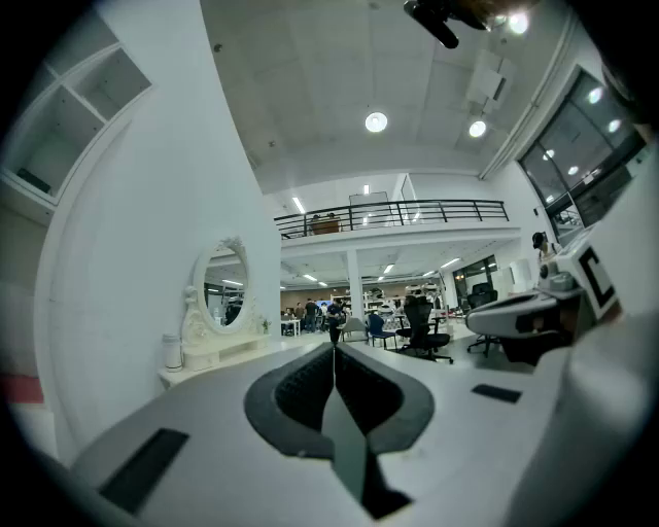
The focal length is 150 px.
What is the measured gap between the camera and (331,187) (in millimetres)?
5055

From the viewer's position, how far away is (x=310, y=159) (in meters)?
4.26

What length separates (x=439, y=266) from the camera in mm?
5040

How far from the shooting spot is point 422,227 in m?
3.43

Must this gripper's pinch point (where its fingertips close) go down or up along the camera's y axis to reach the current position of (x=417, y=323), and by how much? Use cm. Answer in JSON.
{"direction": "down", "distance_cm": 92.9}

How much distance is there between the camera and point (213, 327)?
780 millimetres

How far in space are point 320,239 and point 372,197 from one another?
213.9 centimetres

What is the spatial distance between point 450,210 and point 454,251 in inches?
48.66

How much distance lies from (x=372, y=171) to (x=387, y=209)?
1.47 metres

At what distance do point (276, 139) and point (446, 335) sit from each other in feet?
20.42

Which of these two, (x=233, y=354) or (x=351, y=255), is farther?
(x=351, y=255)

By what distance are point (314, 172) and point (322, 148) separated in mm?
781

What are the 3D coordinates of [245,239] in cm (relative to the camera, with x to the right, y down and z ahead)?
(-76.9, -22.8, 127.6)

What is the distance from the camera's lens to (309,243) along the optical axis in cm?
397.4

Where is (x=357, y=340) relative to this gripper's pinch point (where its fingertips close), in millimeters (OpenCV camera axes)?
(500, 1393, 2644)

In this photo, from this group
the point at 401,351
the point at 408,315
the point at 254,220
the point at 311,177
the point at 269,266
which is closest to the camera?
the point at 254,220

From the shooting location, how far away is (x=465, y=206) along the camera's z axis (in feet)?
10.87

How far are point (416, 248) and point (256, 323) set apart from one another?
3934mm

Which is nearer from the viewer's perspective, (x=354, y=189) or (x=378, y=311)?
(x=378, y=311)

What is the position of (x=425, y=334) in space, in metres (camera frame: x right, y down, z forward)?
(1.580, 1.163, 2.222)

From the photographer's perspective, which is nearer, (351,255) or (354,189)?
(351,255)

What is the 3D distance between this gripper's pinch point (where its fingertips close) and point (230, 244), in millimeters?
1187

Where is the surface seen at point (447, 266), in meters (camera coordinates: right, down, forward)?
(4.230, 0.054, 4.856)

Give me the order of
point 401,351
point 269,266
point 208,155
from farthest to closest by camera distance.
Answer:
point 401,351
point 269,266
point 208,155

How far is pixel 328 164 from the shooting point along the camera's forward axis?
170.43 inches

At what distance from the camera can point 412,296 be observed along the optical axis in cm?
251.6

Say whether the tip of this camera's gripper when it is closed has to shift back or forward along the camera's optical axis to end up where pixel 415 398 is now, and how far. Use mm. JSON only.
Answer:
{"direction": "back", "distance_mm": 65}
